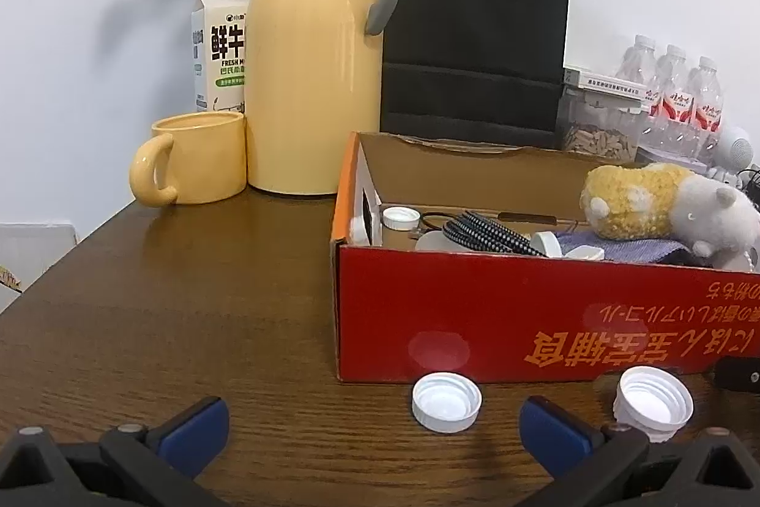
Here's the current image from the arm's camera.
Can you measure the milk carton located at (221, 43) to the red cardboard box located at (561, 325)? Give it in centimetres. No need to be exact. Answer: 45
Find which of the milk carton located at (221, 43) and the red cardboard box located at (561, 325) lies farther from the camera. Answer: milk carton
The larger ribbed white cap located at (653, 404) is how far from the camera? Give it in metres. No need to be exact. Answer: 0.18
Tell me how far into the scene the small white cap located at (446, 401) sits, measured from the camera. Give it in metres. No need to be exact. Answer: 0.19
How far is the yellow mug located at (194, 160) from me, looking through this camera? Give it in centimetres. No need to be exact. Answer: 39
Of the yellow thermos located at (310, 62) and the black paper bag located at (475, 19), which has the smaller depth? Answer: yellow thermos
